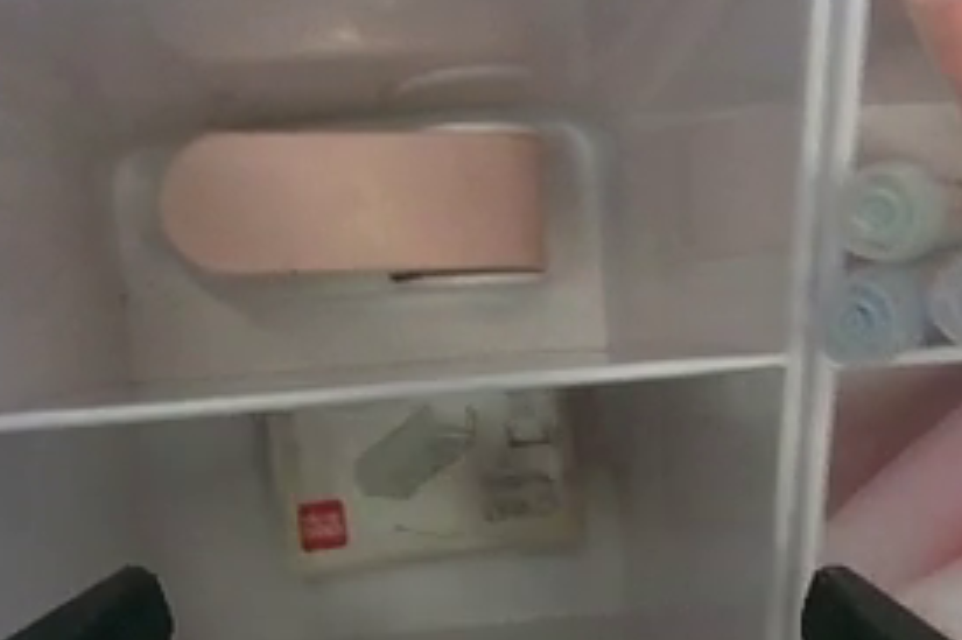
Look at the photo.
Input: if the fingers only open to 1.1 centimeters, is the beige eraser too wide for them?
1. Yes
2. No
Output: 1
Input: To be centred horizontally in the shot, must the beige eraser move to the right or to the left?
1. left
2. right
Output: 2
